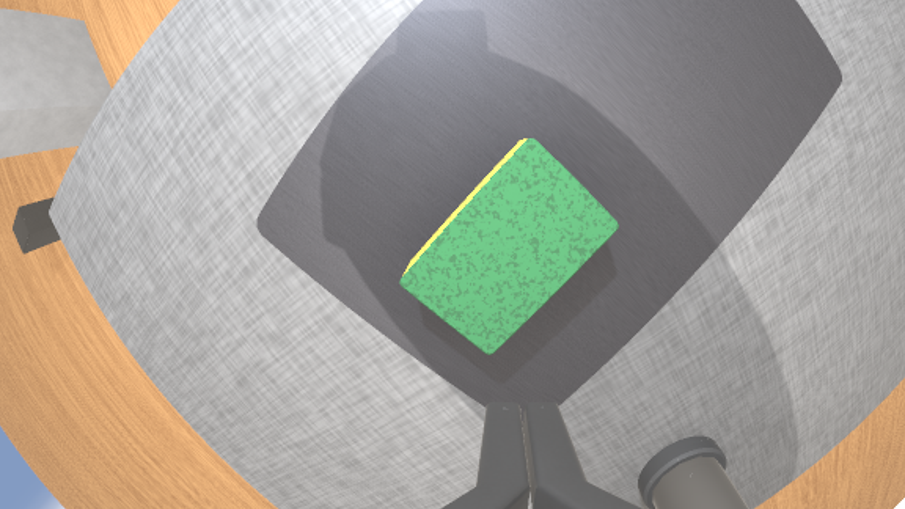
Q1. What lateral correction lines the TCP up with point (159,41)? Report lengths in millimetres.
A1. Approximately 258mm left.

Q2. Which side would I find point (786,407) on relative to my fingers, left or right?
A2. Right for point (786,407).

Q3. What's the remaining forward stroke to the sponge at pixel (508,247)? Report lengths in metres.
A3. 0.127m.

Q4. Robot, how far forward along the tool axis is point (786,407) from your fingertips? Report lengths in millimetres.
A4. 180mm forward.

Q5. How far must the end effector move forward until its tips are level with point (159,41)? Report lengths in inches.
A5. About 6.1in along the axis.

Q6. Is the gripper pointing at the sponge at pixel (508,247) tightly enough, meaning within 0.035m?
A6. Yes.

